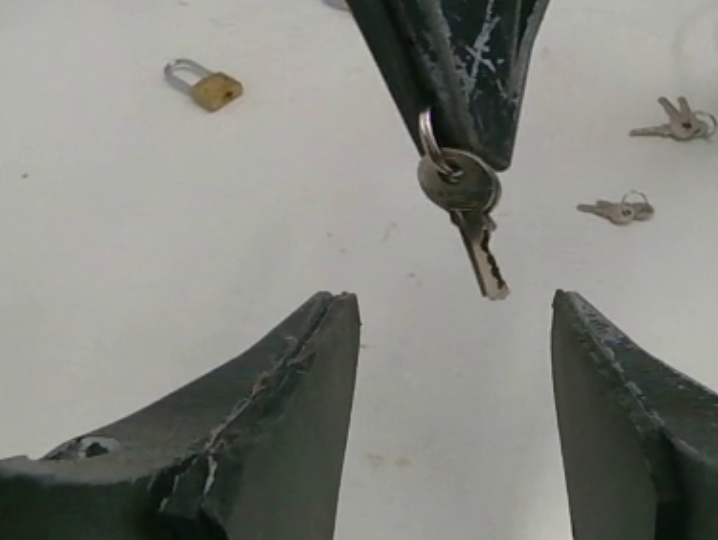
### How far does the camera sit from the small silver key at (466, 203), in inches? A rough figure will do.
6 inches

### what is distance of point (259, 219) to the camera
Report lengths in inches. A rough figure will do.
19 inches

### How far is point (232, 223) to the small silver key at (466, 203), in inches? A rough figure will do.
14 inches

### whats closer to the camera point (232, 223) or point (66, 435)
Point (66, 435)

